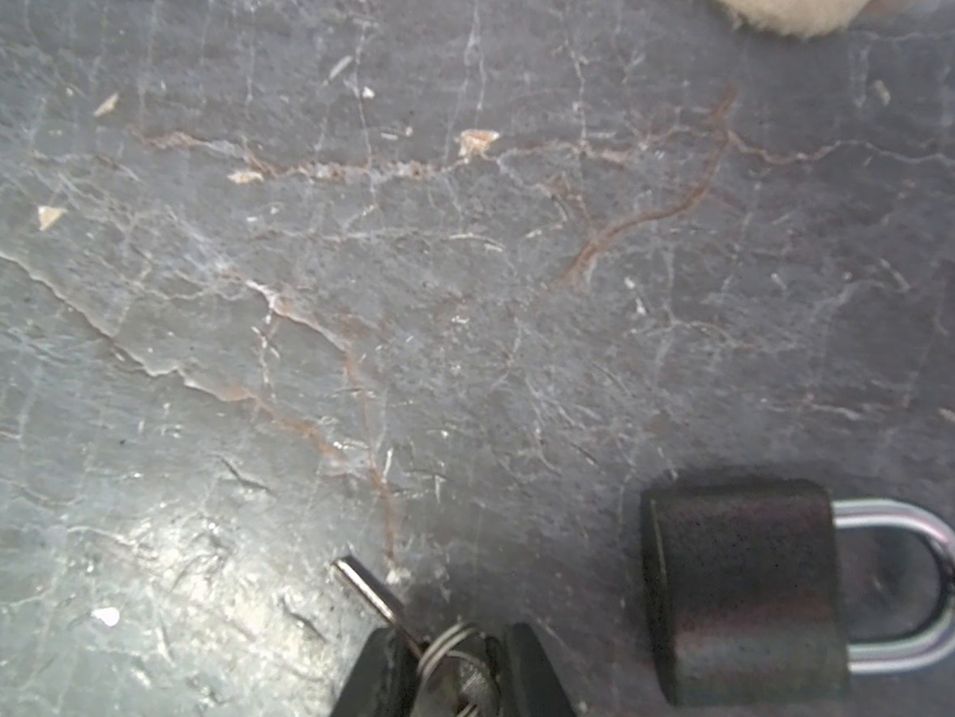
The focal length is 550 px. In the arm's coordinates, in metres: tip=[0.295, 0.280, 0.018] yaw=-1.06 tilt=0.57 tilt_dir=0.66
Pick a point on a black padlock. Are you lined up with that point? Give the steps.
Black padlock: pixel (739, 556)
Going straight down, the gripper lands at: (450, 653)
Error right in the image ≈ 0.047 m
Error up in the image ≈ 0.020 m
Image right, in the arm's axes = (cos(yaw), sin(yaw)) = (cos(-1.06), sin(-1.06)) = (0.489, -0.872)
Image up, in the arm's axes = (-sin(yaw), cos(yaw)) = (0.872, 0.489)
Move = error right * image right + error up * image up = 0.047 * (0.489, -0.872) + 0.020 * (0.872, 0.489) = (0.040, -0.031) m
Goal = tip + move = (0.295, 0.280) + (0.040, -0.031) = (0.335, 0.249) m
Length of the move = sqrt(0.040^2 + (-0.031)^2) = 0.051 m
Lined up (within 0.02 m)? 0.051 >= 0.02, so no
